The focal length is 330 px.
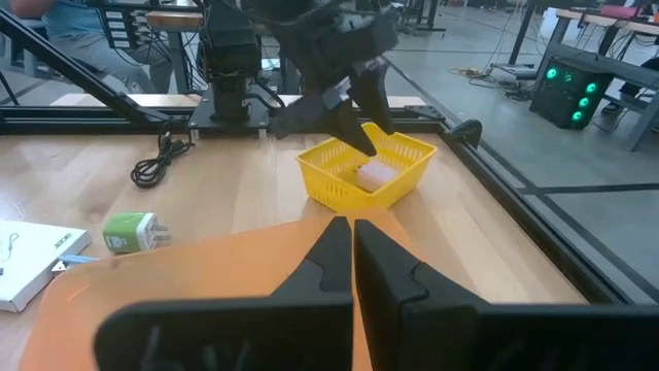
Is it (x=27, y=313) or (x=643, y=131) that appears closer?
(x=27, y=313)

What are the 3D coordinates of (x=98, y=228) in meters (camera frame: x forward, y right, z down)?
(0.351, -0.244, 0.046)

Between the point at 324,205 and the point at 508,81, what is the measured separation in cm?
398.2

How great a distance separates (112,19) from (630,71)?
3509 mm

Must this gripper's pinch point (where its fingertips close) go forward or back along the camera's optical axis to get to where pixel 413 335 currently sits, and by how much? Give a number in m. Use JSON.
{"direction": "back", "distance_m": 0.053}

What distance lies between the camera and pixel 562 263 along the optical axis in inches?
13.31

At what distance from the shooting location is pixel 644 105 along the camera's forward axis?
8.529 feet

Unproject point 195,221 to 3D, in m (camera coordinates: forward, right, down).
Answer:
(0.371, -0.148, 0.041)

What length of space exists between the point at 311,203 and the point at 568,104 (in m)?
3.22

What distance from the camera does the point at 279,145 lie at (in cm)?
52.8

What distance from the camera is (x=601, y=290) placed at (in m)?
0.30

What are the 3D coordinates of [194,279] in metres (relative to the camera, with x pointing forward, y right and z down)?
(0.253, -0.102, 0.072)

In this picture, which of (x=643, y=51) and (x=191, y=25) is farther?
(x=643, y=51)

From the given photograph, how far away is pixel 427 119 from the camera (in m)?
0.60

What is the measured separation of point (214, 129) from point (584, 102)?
3.27 m

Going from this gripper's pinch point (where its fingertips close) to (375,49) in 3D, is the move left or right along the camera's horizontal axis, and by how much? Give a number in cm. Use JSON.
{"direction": "right", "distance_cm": 3.3}

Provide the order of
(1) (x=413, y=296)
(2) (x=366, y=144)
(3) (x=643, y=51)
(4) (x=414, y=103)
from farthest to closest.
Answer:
1. (3) (x=643, y=51)
2. (4) (x=414, y=103)
3. (2) (x=366, y=144)
4. (1) (x=413, y=296)

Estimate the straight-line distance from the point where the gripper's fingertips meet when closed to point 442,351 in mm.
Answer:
63

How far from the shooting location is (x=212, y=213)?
38.2 cm

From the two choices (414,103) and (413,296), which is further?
(414,103)

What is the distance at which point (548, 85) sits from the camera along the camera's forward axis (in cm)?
303.1

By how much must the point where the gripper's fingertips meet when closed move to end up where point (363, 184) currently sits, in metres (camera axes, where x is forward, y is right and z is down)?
(0.312, 0.034, -0.018)

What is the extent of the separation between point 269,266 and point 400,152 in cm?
25.5

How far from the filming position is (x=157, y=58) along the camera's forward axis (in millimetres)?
1803

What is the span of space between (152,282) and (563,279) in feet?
1.22

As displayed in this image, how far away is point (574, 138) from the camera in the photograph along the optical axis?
2.70m

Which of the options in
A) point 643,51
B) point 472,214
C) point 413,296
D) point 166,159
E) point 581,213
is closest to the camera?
point 413,296
